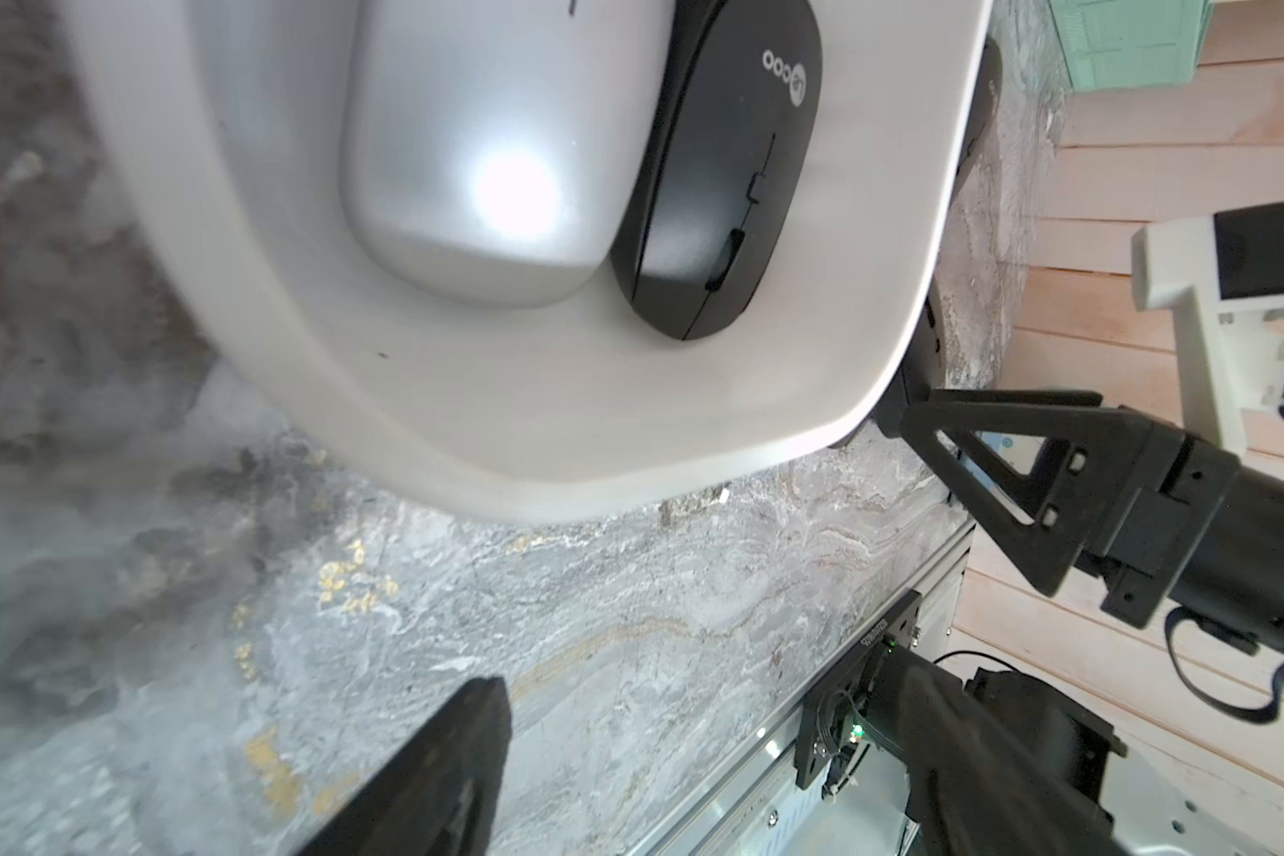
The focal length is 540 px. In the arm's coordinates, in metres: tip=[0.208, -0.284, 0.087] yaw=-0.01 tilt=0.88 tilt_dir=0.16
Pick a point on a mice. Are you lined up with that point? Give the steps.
Mice: at (518, 3)
Going straight down, the gripper lands at: (490, 532)
Gap right in the picture: about 0.002 m
Gap up in the picture: about 0.105 m
Picture right, in the arm's axes = (cos(yaw), sin(yaw)) = (cos(-0.01), sin(-0.01)) = (1.000, -0.010)
Picture up, in the arm's axes = (-sin(yaw), cos(yaw)) = (0.010, 1.000)
Move = gap right * picture right + gap up * picture up = 0.002 * (1.000, -0.010) + 0.105 * (0.010, 1.000) = (0.003, 0.105) m
New position = tip + move = (0.208, -0.284) + (0.003, 0.105) = (0.211, -0.179) m
Distance to move = sqrt(0.003^2 + 0.105^2) = 0.105 m
Lined up (within 0.02 m)? 0.105 >= 0.02, so no
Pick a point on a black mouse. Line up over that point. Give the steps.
Black mouse: at (710, 203)
Going straight down, the gripper lands at: (490, 532)
Gap right in the picture: about 0.050 m
Gap up in the picture: about 0.075 m
Picture right, in the arm's axes = (cos(yaw), sin(yaw)) = (cos(-0.01), sin(-0.01)) = (1.000, -0.010)
Picture up, in the arm's axes = (-sin(yaw), cos(yaw)) = (0.010, 1.000)
Move = gap right * picture right + gap up * picture up = 0.050 * (1.000, -0.010) + 0.075 * (0.010, 1.000) = (0.051, 0.074) m
New position = tip + move = (0.208, -0.284) + (0.051, 0.074) = (0.259, -0.210) m
Distance to move = sqrt(0.051^2 + 0.074^2) = 0.090 m
Already lined up (within 0.02 m)? 0.090 >= 0.02, so no
